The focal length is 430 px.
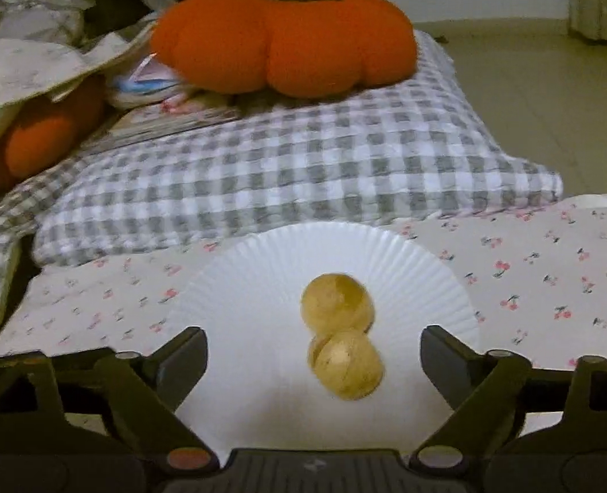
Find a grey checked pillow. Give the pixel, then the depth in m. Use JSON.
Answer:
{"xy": [306, 166], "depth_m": 0.418}

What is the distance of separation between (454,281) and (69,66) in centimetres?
62.4

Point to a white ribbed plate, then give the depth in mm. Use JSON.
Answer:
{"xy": [249, 281], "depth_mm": 341}

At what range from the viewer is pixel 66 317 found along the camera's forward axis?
0.415 meters

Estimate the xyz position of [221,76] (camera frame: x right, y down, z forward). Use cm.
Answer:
(-9.7, -19.9, 46.8)

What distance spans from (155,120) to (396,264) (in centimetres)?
42.1

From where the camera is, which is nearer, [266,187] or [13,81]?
[266,187]

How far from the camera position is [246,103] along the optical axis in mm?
560

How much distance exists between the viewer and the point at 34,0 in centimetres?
83.8

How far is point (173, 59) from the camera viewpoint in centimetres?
49.7

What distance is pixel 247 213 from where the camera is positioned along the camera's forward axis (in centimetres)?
42.8

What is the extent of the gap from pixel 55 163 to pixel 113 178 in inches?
9.29

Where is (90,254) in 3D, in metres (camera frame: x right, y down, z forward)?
(-0.260, 0.011, 0.475)

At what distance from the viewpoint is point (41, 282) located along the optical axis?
1.559ft

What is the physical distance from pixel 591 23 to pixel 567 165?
1.211 m

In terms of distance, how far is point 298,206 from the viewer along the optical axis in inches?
16.42

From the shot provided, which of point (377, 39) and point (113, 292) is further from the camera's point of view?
point (377, 39)

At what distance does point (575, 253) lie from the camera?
12.54 inches

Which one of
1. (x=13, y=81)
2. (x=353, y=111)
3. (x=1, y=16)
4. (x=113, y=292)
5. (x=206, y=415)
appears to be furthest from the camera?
(x=1, y=16)

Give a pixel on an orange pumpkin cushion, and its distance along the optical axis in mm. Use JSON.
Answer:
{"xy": [286, 40], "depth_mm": 448}
